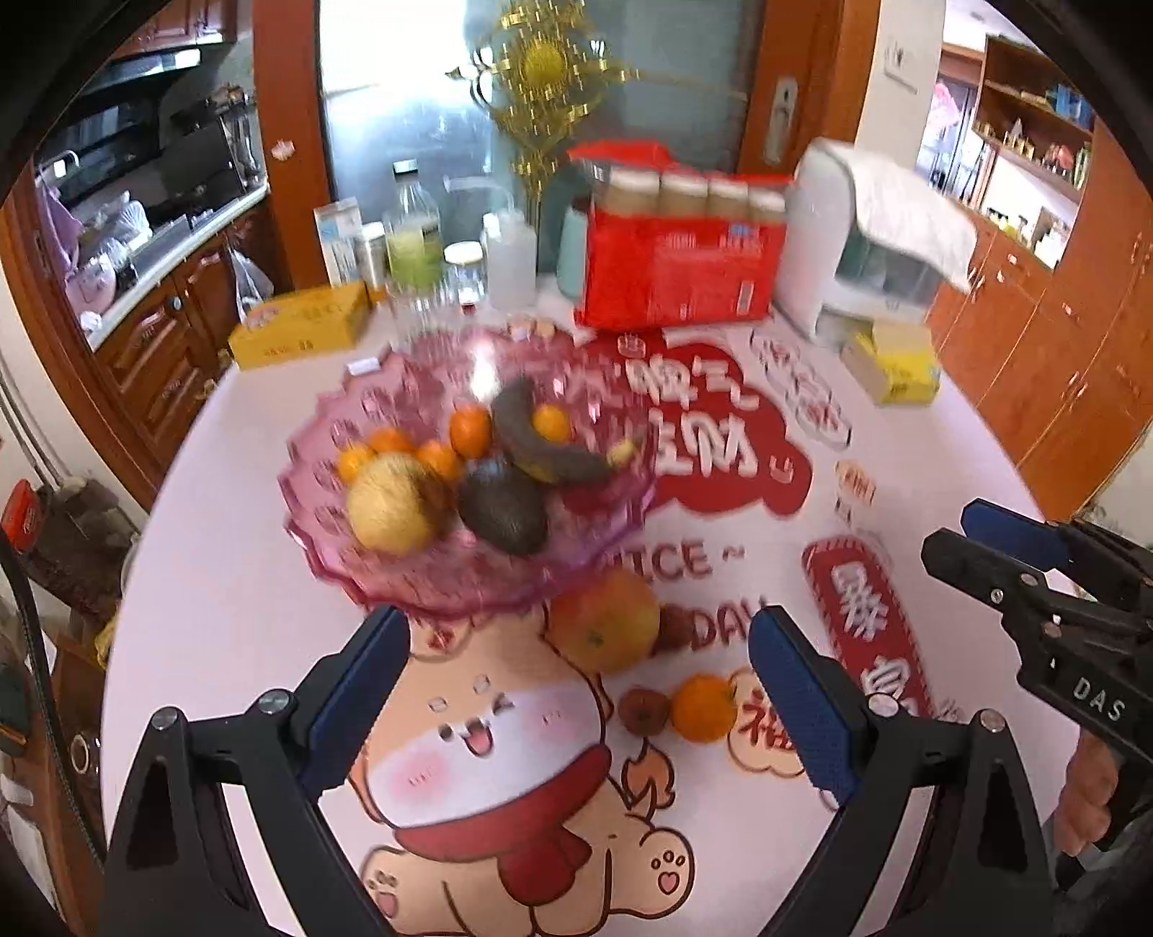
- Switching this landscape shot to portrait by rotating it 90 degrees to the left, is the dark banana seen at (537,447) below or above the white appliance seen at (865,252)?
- Below.
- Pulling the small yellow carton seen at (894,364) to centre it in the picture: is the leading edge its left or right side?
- Left.
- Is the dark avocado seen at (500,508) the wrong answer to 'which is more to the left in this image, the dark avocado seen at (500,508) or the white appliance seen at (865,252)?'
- No.
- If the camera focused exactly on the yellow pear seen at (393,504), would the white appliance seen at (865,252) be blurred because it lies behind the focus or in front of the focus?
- Behind the focus.
